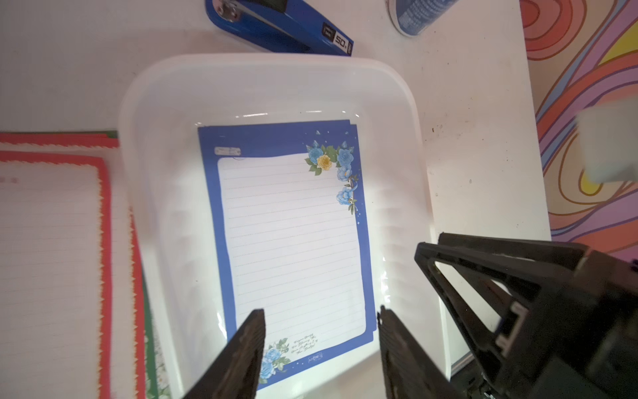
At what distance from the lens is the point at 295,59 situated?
0.587 feet

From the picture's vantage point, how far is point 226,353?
0.226ft

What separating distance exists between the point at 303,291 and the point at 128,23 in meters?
0.294

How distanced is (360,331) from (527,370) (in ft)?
0.633

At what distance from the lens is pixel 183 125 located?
211mm

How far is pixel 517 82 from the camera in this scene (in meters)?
0.407

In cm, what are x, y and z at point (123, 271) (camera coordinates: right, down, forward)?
(-17.2, 6.1, 19.4)

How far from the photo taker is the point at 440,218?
333mm

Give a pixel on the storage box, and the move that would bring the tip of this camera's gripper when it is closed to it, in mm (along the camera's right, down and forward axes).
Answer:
(263, 66), offset (-45, -145, 77)

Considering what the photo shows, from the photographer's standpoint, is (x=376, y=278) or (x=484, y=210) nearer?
(x=376, y=278)

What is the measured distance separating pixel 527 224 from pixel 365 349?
0.382 m

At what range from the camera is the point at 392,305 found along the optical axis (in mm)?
297

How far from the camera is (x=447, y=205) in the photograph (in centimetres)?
33.8

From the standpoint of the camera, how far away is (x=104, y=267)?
0.189 m

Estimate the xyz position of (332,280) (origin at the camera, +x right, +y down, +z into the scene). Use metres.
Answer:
(0.015, 0.094, 0.267)

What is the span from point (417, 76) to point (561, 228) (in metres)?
0.480

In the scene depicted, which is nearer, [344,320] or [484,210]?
[344,320]

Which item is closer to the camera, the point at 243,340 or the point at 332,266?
the point at 243,340
